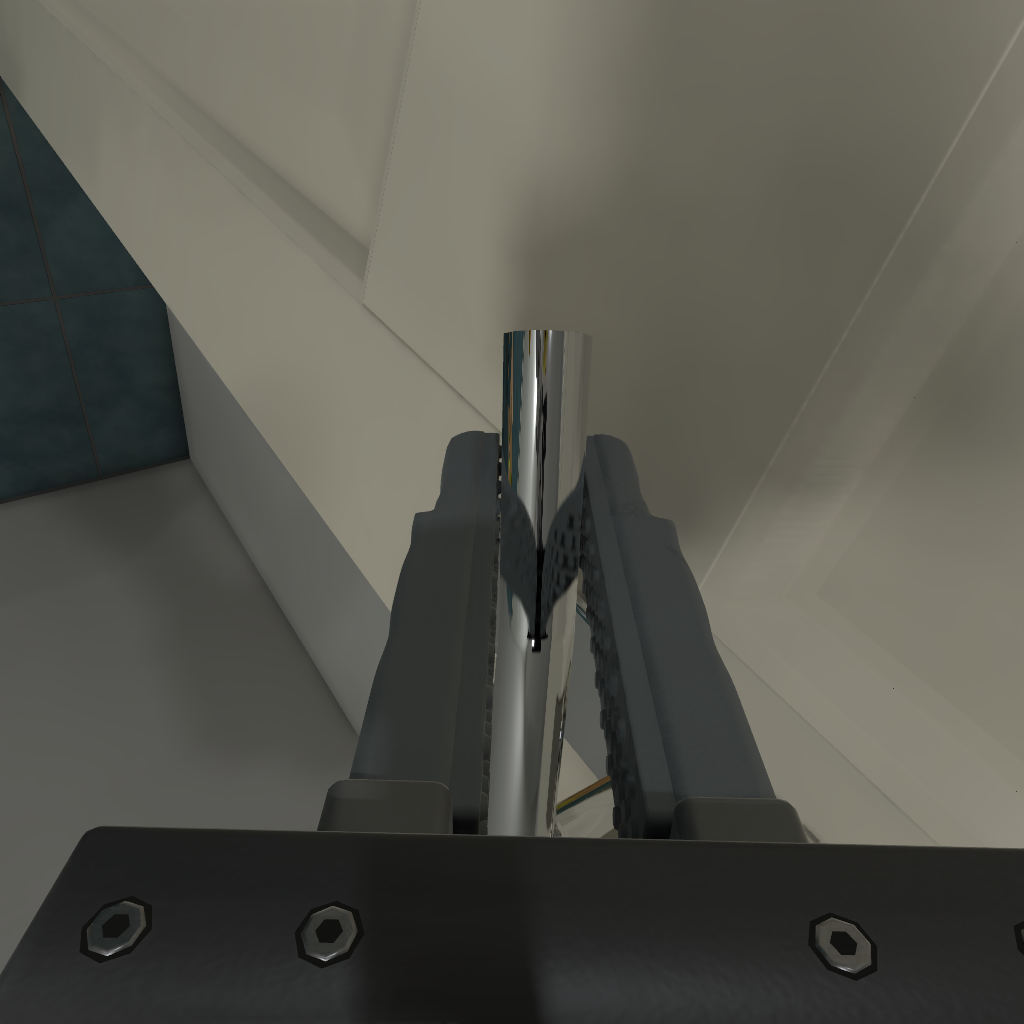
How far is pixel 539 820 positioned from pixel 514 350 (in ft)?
0.309

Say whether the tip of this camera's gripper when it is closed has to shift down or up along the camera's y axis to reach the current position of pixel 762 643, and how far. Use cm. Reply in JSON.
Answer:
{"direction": "down", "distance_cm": 4.1}

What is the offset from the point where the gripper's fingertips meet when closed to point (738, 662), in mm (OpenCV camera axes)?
(49, 46, 13)

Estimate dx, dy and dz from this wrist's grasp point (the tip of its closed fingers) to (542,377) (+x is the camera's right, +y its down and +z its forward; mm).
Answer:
(0, -14, -35)

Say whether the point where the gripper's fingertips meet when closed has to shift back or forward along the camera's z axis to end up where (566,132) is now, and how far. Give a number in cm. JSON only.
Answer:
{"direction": "forward", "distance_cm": 3.1}

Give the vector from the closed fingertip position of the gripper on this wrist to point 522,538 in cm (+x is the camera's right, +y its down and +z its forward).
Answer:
(-0.4, 1.5, -3.1)

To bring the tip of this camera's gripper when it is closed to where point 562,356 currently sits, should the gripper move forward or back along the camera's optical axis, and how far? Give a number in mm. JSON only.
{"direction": "back", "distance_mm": 35}

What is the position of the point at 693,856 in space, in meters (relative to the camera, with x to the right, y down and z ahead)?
(0.015, 0.028, 0.060)

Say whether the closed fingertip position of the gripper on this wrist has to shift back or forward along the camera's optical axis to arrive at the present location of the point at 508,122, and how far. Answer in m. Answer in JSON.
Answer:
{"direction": "forward", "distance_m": 0.047}

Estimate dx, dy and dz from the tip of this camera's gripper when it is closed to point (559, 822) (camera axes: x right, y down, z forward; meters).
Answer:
(0.005, 0.080, 0.002)

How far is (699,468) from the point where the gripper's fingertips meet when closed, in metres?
0.042

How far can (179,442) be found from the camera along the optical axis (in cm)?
121.7

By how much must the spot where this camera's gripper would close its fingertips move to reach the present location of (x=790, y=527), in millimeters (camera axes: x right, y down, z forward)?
(58, 13, 4)

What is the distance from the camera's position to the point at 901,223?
0.456ft

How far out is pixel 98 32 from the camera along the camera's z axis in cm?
52.7

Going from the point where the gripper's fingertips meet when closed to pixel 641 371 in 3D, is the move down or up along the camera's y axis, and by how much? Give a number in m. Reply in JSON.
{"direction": "up", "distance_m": 0.026}

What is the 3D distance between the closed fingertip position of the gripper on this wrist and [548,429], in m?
0.034

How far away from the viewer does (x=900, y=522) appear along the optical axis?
157 mm
